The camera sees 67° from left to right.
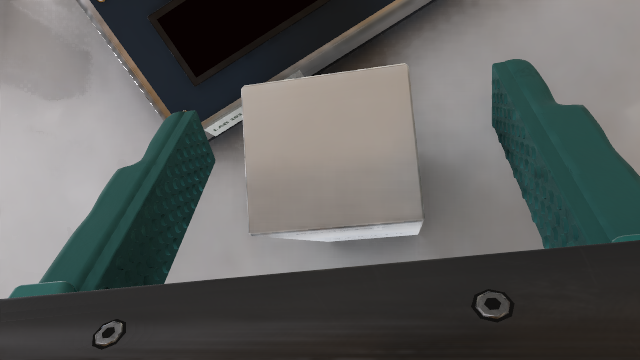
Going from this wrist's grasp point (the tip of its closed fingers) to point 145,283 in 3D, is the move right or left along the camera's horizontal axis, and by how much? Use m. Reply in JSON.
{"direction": "left", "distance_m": 0.047}

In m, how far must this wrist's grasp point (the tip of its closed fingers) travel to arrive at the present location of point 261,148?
0.040

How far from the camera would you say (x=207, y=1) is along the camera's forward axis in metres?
0.202

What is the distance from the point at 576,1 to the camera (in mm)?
218

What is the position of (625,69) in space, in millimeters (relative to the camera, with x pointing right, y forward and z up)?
(132, 210, 48)

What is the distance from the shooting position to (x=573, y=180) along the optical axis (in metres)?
0.092

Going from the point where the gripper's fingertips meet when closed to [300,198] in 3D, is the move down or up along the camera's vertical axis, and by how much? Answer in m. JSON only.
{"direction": "down", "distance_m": 0.024}

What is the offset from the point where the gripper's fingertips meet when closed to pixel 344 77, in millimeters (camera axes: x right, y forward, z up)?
(-1, -33, 5)

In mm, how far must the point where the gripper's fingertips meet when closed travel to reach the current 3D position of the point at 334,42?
74

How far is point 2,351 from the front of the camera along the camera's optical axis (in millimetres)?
68

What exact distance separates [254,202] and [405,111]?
4.2cm

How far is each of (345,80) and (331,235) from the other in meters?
0.053

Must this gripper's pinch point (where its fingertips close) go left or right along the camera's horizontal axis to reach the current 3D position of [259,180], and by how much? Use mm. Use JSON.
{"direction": "left", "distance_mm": 22}

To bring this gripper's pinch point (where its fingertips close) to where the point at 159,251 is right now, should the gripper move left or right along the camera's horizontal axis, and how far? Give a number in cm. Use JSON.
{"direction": "left", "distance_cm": 4.6}

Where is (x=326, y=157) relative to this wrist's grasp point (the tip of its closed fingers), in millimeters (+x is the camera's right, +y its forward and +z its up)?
(-5, -35, -15)

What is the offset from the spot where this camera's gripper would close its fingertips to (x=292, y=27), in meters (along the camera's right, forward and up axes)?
(-0.019, 0.059, 0.046)

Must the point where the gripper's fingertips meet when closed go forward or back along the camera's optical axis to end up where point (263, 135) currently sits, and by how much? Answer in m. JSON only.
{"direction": "back", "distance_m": 0.031}

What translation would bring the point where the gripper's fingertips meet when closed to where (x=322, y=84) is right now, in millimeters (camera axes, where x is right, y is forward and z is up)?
(-6, -32, 3)

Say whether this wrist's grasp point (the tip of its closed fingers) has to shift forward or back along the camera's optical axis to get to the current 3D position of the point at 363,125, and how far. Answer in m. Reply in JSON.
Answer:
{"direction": "back", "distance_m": 0.036}

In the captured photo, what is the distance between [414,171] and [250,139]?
0.041 m
